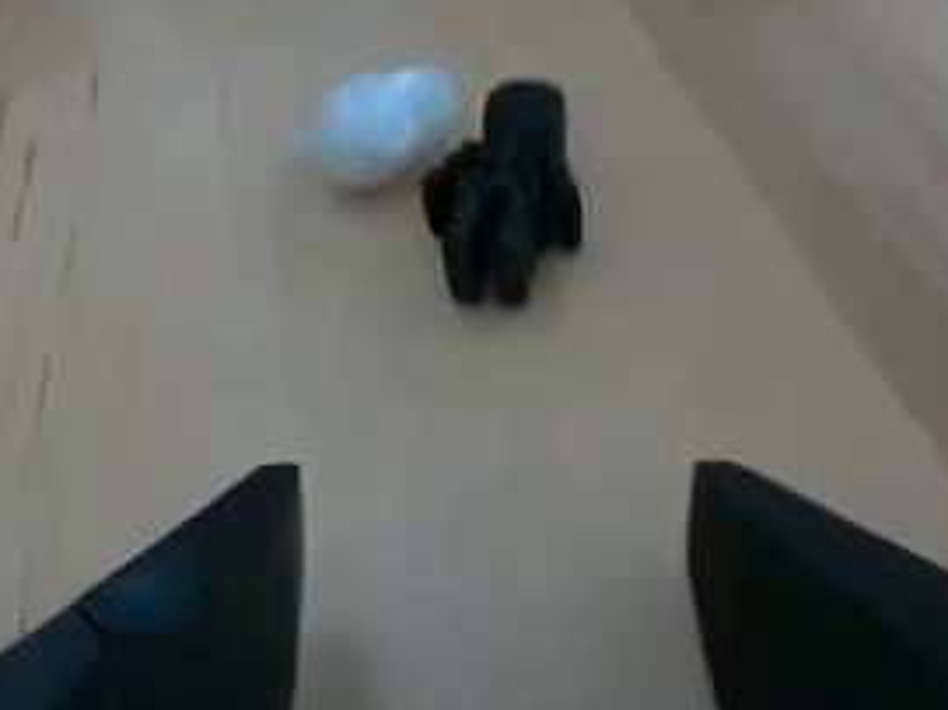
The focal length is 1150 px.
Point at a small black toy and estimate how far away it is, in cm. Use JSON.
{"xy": [498, 190], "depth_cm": 14.4}
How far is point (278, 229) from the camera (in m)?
0.16
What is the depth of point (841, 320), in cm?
13.5
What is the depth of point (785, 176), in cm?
15.5
